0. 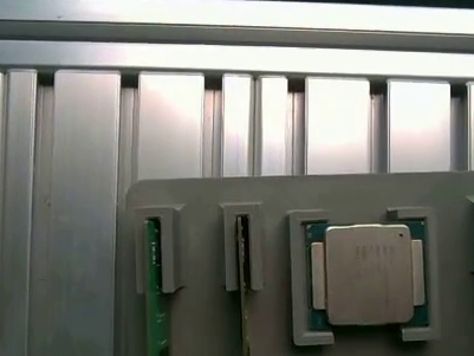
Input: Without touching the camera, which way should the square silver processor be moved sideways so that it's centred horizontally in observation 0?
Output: Left
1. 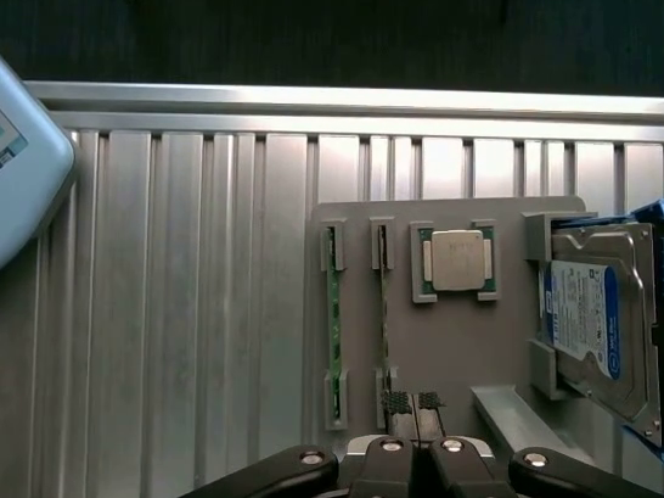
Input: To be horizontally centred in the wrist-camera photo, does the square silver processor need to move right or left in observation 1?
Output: Left
